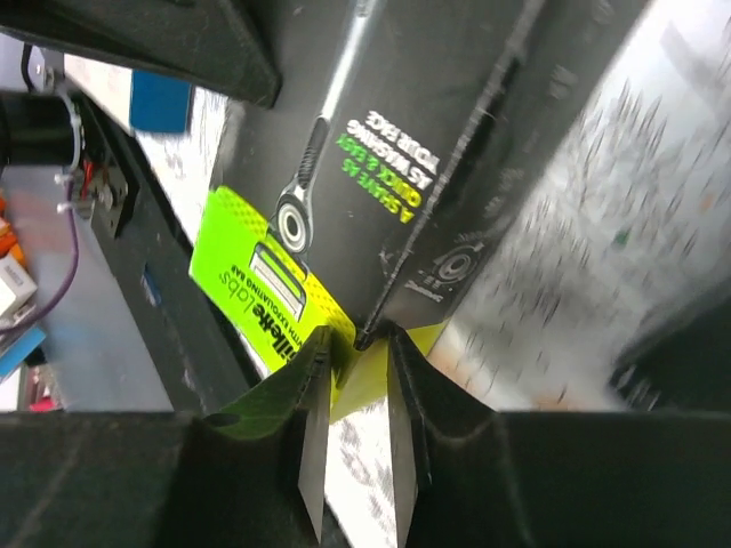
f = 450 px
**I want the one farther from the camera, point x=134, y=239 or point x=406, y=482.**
Comparing point x=134, y=239 with point x=406, y=482, the object at greater depth is point x=134, y=239.

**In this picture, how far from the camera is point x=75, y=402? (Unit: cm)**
Looking through the camera, point x=75, y=402 is about 61.3 cm away.

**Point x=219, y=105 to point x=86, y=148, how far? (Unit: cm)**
The Euclidean distance from point x=219, y=105 to point x=86, y=148 measures 20.8 cm.

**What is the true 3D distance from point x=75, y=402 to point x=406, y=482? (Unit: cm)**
As the crow flies, point x=75, y=402 to point x=406, y=482 is 68.2 cm.

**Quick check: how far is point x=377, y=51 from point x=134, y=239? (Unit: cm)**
The distance separating point x=377, y=51 and point x=134, y=239 is roughly 32.7 cm.

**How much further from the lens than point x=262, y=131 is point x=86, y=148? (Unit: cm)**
The front-to-back separation from point x=262, y=131 back to point x=86, y=148 is 23.2 cm.

